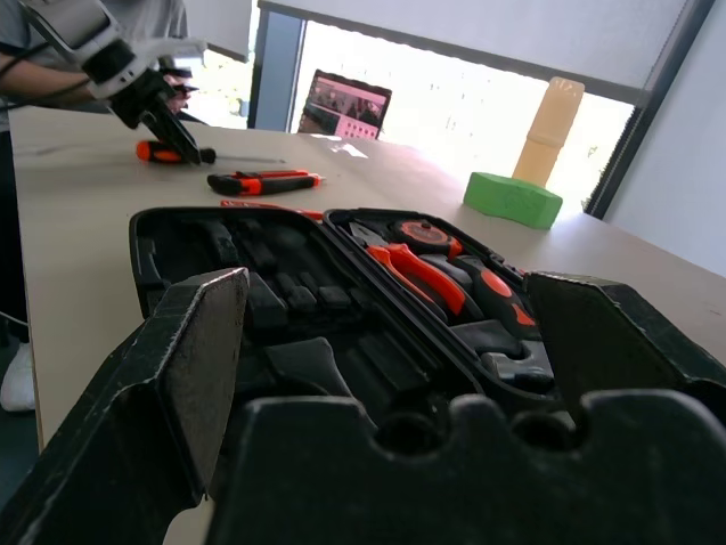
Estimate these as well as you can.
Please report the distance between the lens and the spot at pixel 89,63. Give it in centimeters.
It's about 41 cm away.
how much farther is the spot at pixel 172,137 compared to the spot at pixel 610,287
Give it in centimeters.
Around 39 cm deeper.
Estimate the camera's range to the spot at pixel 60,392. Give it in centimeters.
I'd say 20 cm.
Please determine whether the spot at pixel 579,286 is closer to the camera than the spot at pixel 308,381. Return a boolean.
True
